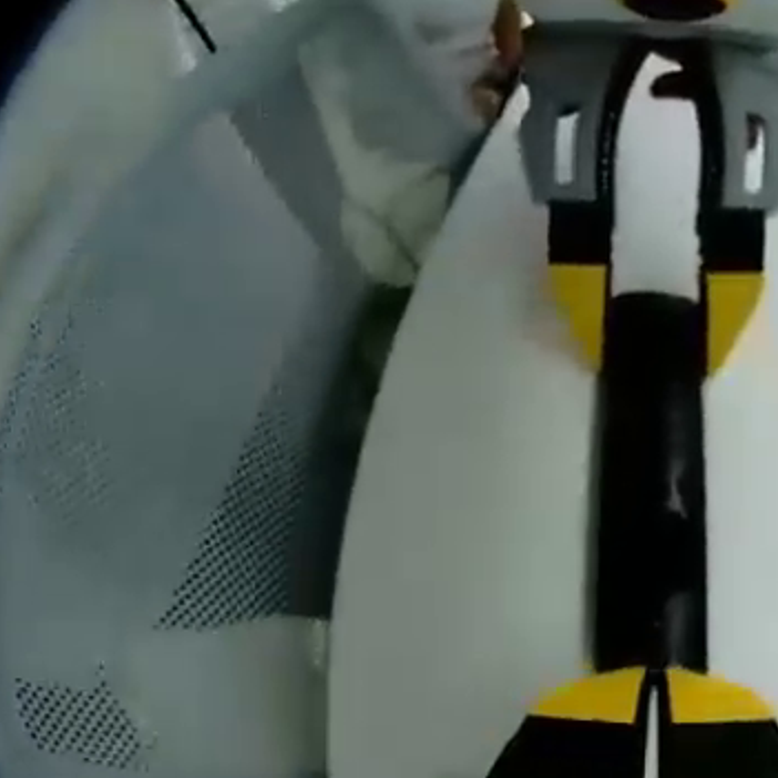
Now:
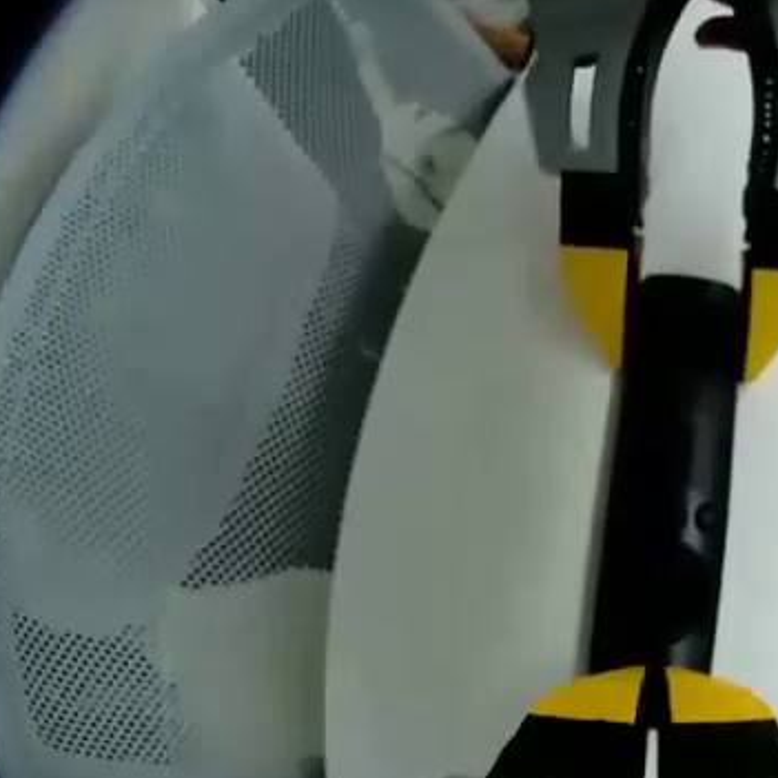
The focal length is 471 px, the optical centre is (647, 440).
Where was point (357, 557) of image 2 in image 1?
[362, 556]
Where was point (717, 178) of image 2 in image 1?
[676, 210]
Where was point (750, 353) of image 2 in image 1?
[710, 350]
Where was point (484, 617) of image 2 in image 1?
[487, 602]
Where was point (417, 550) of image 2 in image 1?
[421, 545]
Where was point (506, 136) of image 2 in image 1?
[493, 175]
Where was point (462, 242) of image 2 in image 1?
[452, 272]
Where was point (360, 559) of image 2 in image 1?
[364, 558]
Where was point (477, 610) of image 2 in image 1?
[480, 596]
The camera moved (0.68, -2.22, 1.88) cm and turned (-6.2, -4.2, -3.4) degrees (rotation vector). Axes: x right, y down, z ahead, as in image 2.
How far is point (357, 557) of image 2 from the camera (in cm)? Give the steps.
Match in image 1: (362, 556)
Lens distortion: too large to triangulate
Depth by eye ≈ 14.8 cm
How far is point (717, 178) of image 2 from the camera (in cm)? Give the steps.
Match in image 1: (676, 210)
Lens distortion: too large to triangulate
Depth by eye ≈ 19.1 cm
